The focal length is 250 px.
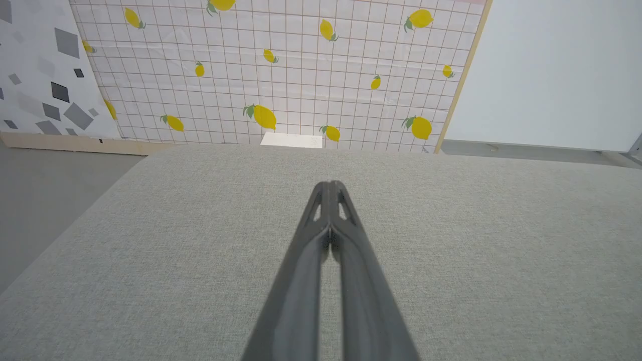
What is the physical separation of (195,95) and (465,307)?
958mm

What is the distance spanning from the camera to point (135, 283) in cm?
21.3

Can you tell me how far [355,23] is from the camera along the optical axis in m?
0.75

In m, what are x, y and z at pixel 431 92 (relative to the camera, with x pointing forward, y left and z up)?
(0.864, -0.393, 0.275)

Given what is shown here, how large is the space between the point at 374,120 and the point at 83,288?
87.9 centimetres

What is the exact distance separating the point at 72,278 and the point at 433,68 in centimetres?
96.6

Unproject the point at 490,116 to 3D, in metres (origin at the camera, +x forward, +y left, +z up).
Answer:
(1.107, -0.781, 0.246)

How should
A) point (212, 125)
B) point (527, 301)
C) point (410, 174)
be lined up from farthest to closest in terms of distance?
1. point (212, 125)
2. point (410, 174)
3. point (527, 301)

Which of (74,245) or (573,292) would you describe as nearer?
(573,292)

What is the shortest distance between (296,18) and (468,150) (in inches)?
38.79

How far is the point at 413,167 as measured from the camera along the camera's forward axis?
0.40m

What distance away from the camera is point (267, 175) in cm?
35.6

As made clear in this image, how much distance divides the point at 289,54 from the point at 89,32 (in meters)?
0.64

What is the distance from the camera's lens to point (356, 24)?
753 mm

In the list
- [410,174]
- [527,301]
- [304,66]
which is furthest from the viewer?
[304,66]

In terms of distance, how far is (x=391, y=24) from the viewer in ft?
2.46

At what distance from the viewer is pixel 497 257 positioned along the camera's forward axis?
246mm

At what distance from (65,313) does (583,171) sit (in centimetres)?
74.2

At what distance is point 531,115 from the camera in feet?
3.62

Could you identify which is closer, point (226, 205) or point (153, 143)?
point (226, 205)

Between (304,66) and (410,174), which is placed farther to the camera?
(304,66)

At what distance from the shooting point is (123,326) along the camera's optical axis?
0.605 ft

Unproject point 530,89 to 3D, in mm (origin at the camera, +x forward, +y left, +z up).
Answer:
(1039, -917, 347)
